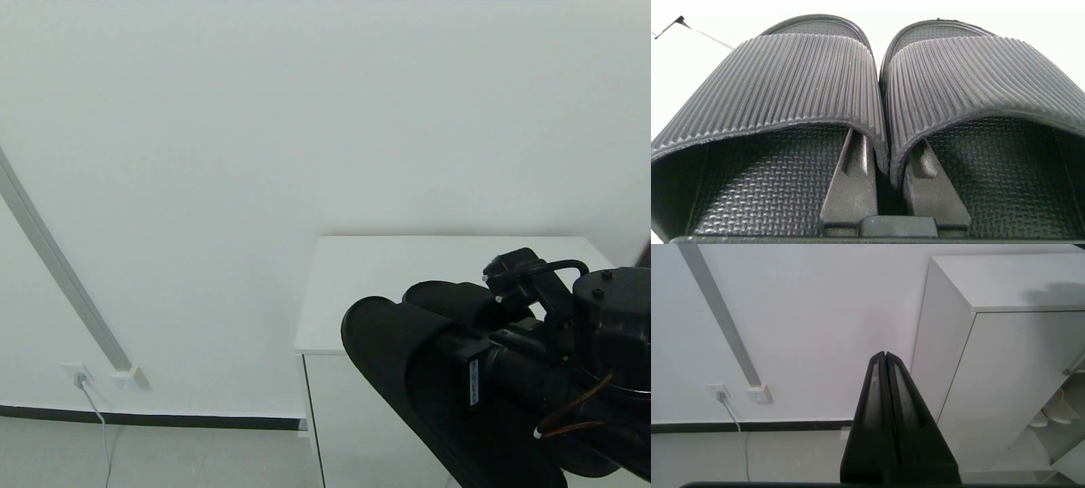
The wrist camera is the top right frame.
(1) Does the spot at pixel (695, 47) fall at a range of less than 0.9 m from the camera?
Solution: no
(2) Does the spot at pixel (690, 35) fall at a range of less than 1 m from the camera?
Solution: no
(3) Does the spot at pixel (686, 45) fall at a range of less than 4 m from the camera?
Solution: yes
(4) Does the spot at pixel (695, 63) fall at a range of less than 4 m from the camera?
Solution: yes
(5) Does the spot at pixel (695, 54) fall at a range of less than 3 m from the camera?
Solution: yes
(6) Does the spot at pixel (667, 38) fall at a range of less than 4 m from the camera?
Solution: yes
